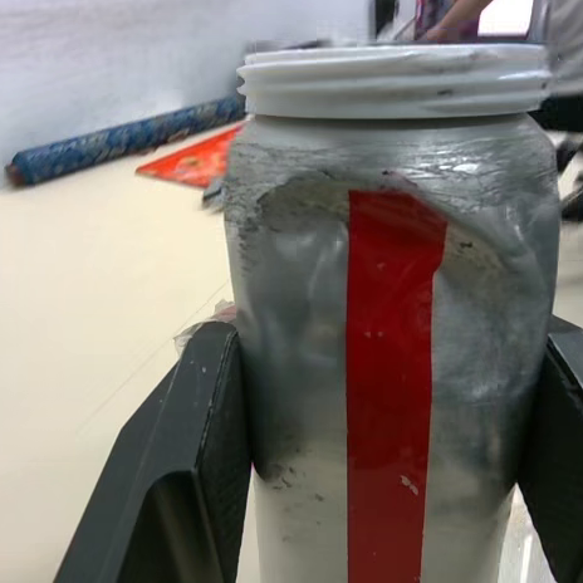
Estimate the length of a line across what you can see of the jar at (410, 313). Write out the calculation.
Actual size ≈ 4.5 cm
Edges: (238, 313), (549, 313)
Size in pixels = 549 − 238 = 311 px
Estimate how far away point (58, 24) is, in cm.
67.1
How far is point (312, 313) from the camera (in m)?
0.066
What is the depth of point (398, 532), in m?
0.075
